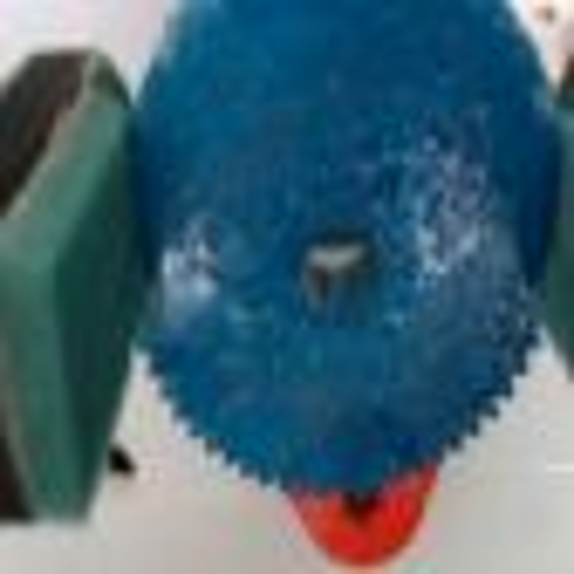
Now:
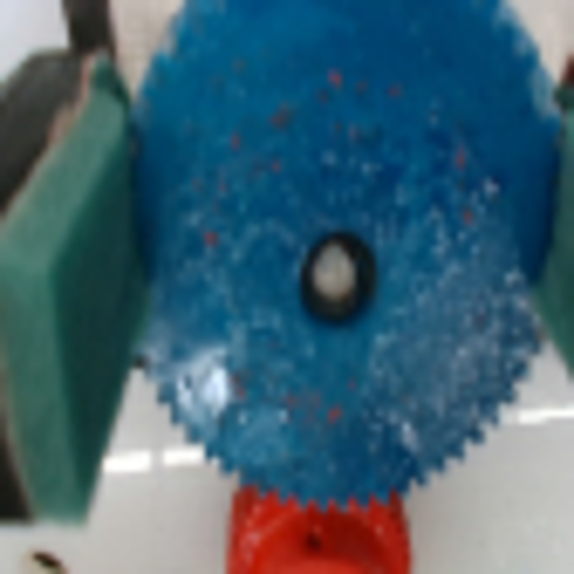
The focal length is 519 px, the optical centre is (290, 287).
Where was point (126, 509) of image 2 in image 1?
[160, 522]
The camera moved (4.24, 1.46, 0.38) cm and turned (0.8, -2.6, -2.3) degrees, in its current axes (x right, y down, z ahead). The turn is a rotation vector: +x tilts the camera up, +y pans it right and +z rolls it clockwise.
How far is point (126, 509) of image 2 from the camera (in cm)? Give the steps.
Same point in image 1: (160, 522)
Lens distortion: too large to triangulate
Depth ≈ 43.6 cm
